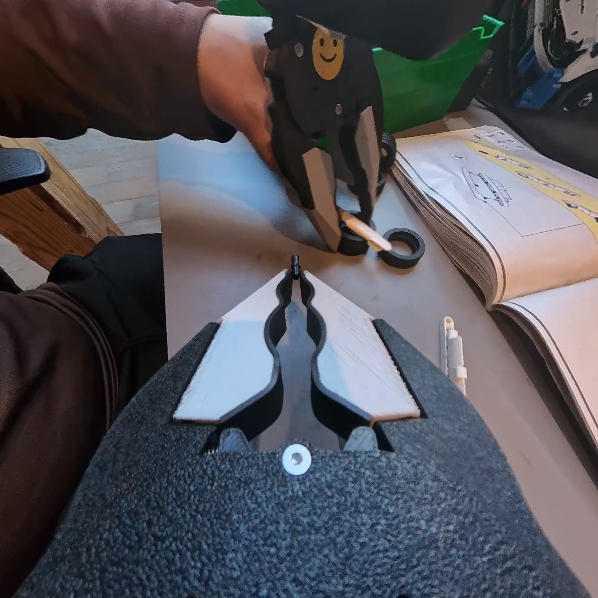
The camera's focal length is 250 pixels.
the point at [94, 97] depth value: 199 millimeters
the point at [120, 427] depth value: 61 millimeters
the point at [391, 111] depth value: 328 millimeters
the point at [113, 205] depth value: 1253 millimeters
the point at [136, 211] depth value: 1233 millimeters
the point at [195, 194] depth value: 294 millimeters
